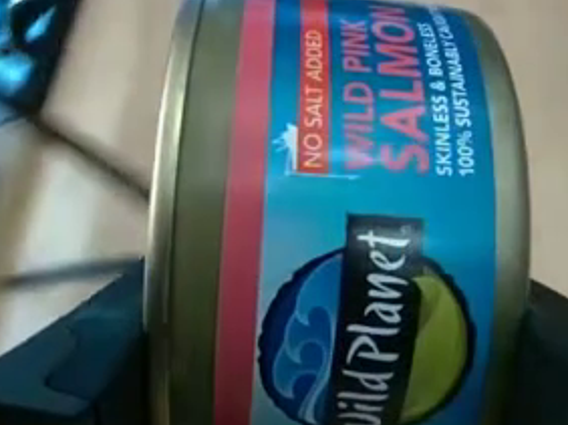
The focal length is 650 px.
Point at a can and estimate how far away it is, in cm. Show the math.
Pixel: (339, 270)
Opposite edges: (150, 235), (526, 235)
Apparent size = 526 - 150 = 376 px
Real size ~ 4.4 cm
Distance = focal length * real size / apparent size = 650 * 4.4 / 376 = 7.6 cm
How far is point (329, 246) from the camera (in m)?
0.072
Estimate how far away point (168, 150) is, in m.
0.074
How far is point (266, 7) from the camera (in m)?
0.085
